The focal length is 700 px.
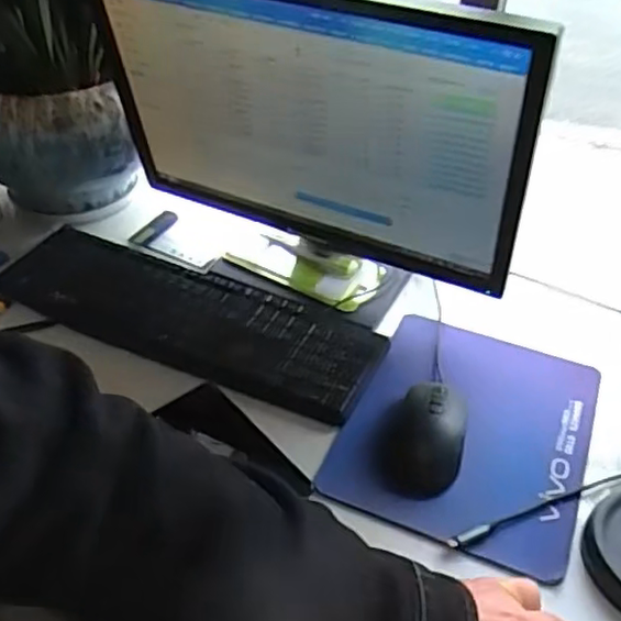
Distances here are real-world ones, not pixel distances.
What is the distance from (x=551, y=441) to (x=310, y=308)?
0.273 metres

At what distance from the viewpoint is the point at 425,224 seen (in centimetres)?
68.2

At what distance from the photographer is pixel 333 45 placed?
57.4 centimetres

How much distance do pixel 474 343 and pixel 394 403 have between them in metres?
0.125

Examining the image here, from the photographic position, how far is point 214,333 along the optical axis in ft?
2.354

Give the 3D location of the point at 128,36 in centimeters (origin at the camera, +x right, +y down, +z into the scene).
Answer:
(-18.0, -27.0, 68.8)

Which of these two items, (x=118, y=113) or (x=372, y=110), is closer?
(x=372, y=110)

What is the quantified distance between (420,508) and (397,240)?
0.271 metres

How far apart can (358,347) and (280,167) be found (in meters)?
0.201

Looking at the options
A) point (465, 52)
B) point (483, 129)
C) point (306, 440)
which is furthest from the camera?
point (306, 440)

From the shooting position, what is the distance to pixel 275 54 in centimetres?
61.1

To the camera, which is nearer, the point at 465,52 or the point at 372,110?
the point at 465,52

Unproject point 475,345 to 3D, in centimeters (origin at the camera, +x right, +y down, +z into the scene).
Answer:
(17.1, 3.6, 72.9)

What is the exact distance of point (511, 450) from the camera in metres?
0.629

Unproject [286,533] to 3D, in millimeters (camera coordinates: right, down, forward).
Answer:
(-13, 120, 380)

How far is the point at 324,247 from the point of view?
0.806m

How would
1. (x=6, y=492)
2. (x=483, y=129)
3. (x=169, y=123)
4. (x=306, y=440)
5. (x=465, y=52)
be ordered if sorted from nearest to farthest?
(x=6, y=492), (x=465, y=52), (x=483, y=129), (x=306, y=440), (x=169, y=123)

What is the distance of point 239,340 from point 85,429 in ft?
1.289

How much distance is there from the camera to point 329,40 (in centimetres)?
57.4

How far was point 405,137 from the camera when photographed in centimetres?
61.4

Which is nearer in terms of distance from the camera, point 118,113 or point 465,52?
point 465,52

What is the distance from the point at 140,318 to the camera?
2.407ft

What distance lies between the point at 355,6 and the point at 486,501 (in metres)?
0.410
